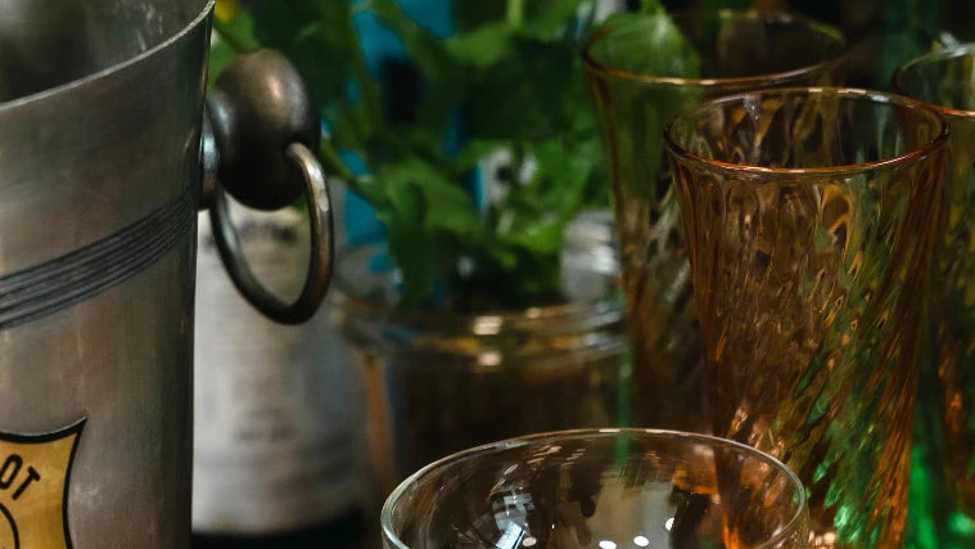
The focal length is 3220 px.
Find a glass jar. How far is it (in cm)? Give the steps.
Position in the image: (474, 369)
Edge pixels: (359, 367), (628, 369)
Apparent span = √((628 − 359)² + (369 − 367)²) = 269 px
Actual span ≈ 6.8 cm
Distance = focal length × actual span ÷ apparent span = 3220 × 6.8 ÷ 269 = 81.4 cm
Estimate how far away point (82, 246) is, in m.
0.600
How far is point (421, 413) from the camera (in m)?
0.814
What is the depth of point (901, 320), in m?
0.661
